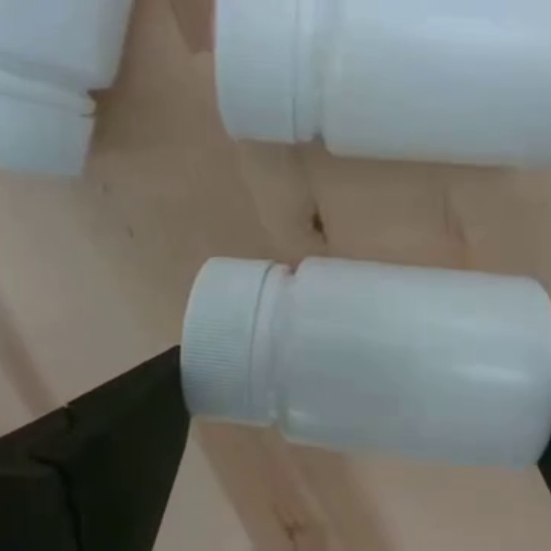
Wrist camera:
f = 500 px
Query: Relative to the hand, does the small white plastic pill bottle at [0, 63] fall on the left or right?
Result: left
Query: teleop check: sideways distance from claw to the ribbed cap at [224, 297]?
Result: left: 1.0 inches
